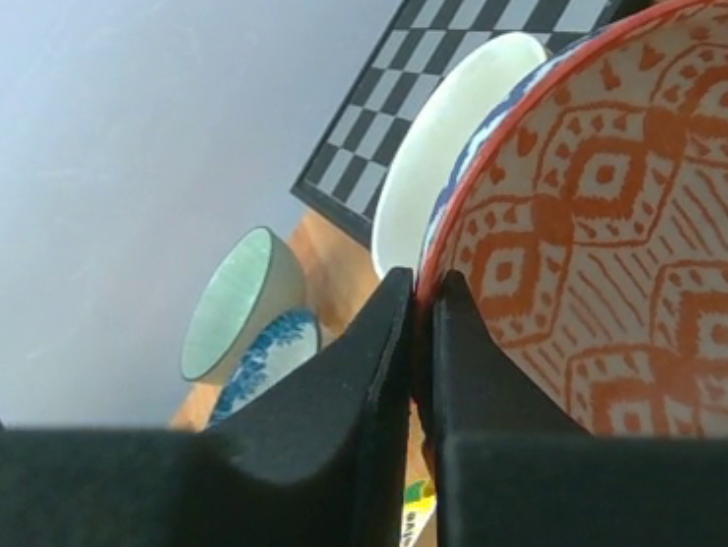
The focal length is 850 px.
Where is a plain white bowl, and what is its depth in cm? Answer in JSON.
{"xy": [404, 209], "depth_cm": 37.4}
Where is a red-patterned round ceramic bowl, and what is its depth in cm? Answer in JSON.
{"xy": [723, 221], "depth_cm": 18.5}
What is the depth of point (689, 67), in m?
0.166
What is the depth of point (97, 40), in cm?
65.9
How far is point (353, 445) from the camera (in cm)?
7.3
